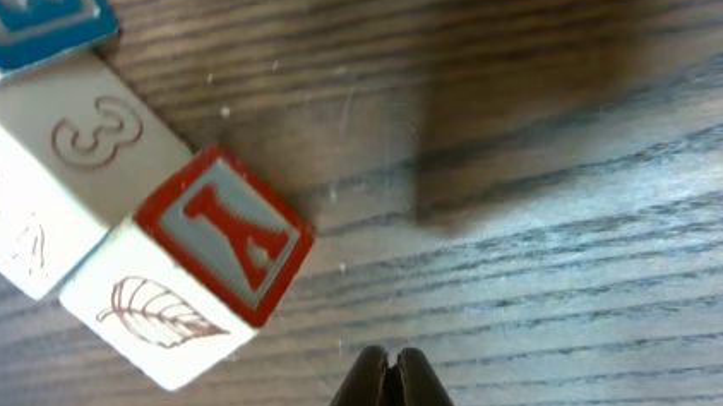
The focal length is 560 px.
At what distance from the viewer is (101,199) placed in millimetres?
99

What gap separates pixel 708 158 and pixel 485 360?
0.064 metres

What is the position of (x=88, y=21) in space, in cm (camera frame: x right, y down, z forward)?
(-5.0, -3.3, 10.2)

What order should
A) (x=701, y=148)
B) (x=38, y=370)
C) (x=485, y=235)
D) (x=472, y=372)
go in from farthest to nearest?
(x=38, y=370) > (x=472, y=372) > (x=485, y=235) > (x=701, y=148)

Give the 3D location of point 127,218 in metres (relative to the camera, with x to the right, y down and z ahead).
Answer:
(-0.039, 0.002, 0.094)

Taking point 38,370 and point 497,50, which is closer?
point 497,50

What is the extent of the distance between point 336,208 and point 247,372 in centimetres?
6.3

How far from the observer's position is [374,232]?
0.382 ft

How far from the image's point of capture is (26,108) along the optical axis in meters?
0.096

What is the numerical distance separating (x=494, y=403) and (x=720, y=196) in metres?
0.070

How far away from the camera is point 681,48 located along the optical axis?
0.268ft

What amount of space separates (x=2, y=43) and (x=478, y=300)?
0.321ft

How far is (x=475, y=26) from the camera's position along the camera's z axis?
0.291 ft

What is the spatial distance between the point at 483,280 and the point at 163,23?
0.265 feet

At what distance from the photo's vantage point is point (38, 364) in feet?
0.588

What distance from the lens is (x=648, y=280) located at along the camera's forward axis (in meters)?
0.104

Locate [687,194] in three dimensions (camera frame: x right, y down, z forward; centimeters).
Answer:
(5.7, -0.1, 9.3)

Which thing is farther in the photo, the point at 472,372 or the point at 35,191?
the point at 472,372

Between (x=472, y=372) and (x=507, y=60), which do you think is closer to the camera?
(x=507, y=60)

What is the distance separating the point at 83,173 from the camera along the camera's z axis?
9.9cm

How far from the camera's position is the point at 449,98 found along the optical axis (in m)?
0.096

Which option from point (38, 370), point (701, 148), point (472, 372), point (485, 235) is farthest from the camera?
point (38, 370)
